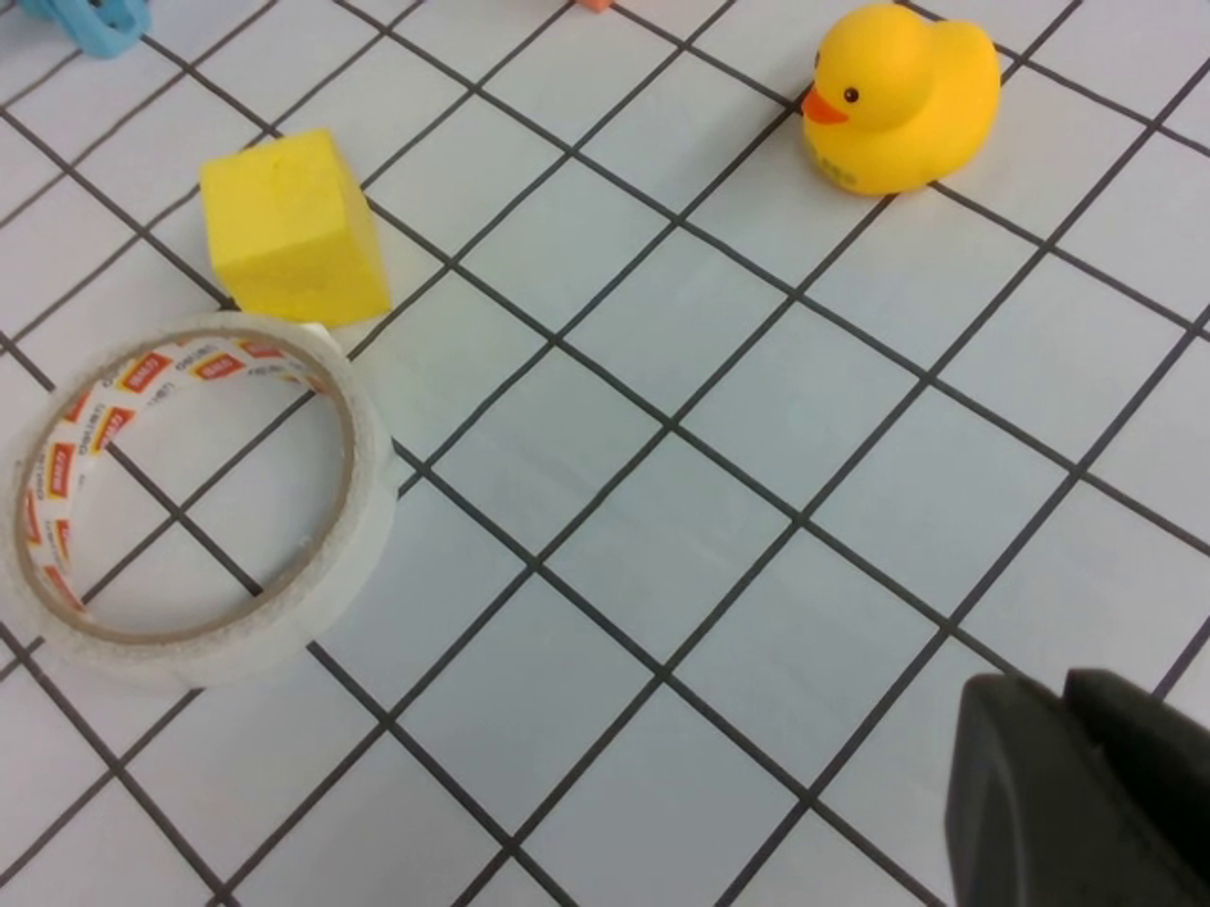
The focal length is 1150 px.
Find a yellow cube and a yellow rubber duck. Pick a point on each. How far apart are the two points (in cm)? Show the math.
Yellow cube: pixel (290, 227), depth ≈ 27.3 cm
Yellow rubber duck: pixel (906, 95), depth ≈ 27.0 cm
Offset in the image plane ≈ 14.8 cm
Depth offset = 27.3 - 27.0 = 0.3 cm
Distance = √(offset in the image plane² + depth offset²) = √(14.8² + 0.3²) = 14.8 cm
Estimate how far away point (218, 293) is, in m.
0.31
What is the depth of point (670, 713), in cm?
24.2
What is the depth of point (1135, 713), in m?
0.10
